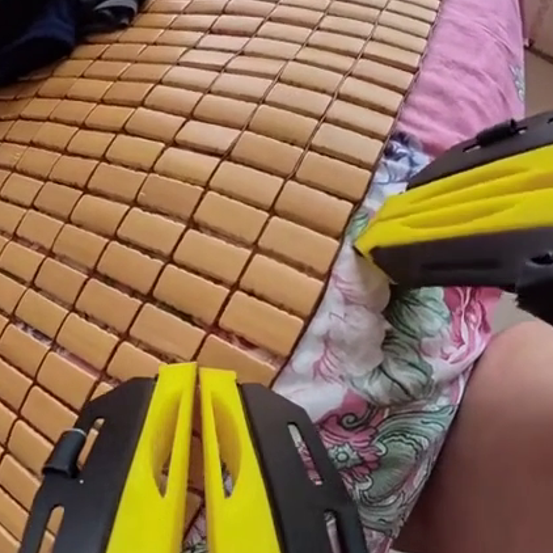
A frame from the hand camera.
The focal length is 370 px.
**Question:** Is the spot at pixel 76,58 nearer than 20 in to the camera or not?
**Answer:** Yes

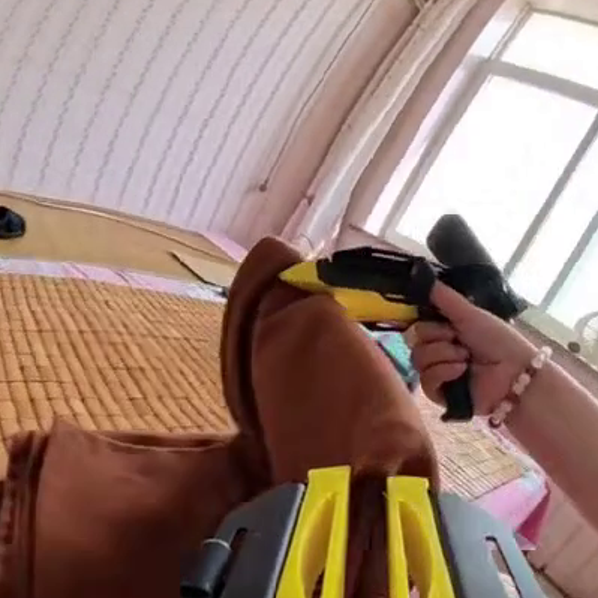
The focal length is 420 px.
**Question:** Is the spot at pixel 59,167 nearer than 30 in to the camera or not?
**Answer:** No

